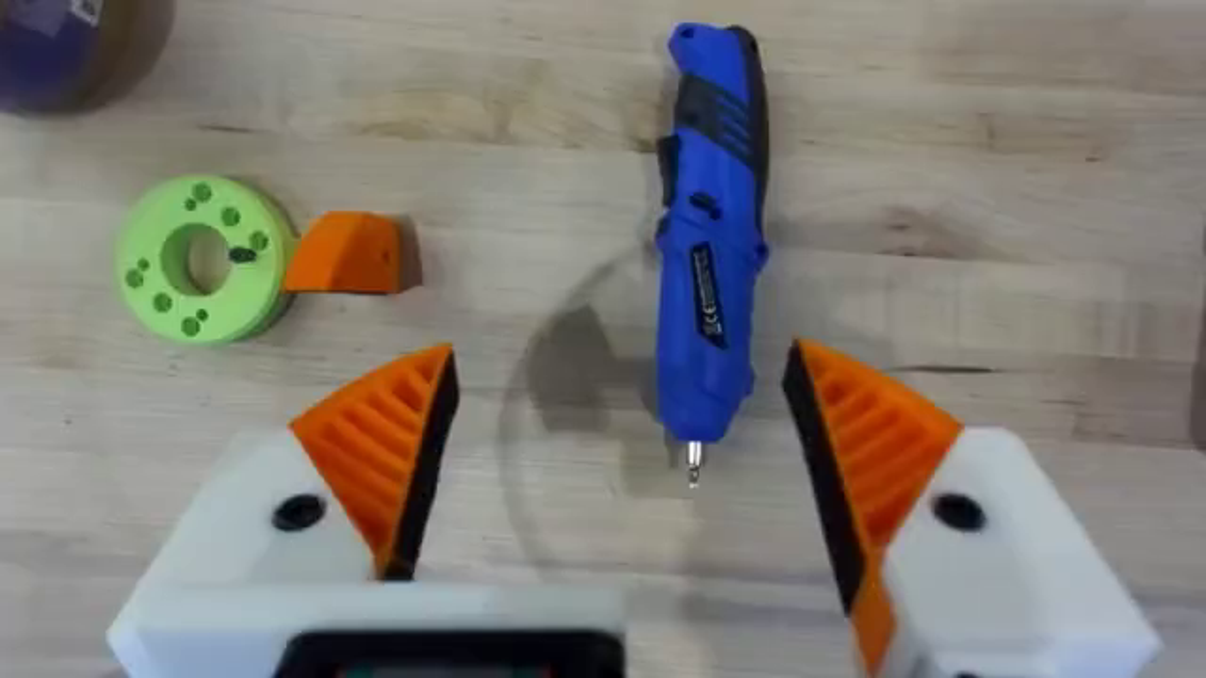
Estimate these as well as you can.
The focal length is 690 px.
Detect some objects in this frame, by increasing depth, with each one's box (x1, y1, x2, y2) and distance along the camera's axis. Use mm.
- orange plastic part: [285, 211, 401, 294], 300 mm
- dark blue round container: [0, 0, 141, 111], 323 mm
- blue electric screwdriver: [656, 23, 769, 488], 327 mm
- green plastic ring: [117, 175, 296, 345], 354 mm

